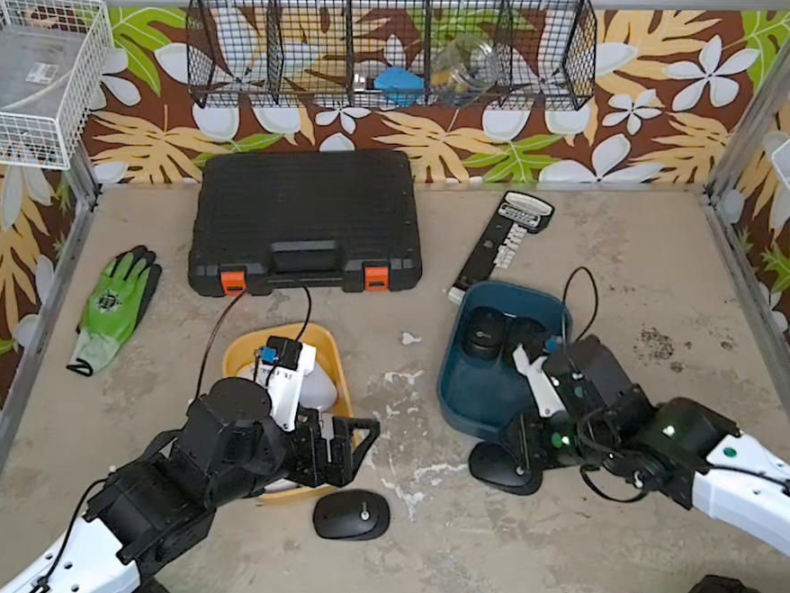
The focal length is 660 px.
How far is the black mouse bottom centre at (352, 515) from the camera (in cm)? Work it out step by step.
Edges: (313, 515), (390, 515)
True span ≈ 9.8 cm
Span in the image = 390 − 313 = 77 px
Distance = focal length × true span ÷ span in the image = 660 × 9.8 ÷ 77 = 84.0 cm
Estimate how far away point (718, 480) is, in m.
0.52
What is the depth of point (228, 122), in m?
1.15
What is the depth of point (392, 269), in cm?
102.4
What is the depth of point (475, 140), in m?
1.18
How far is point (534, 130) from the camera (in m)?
1.17
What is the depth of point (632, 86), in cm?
109.8
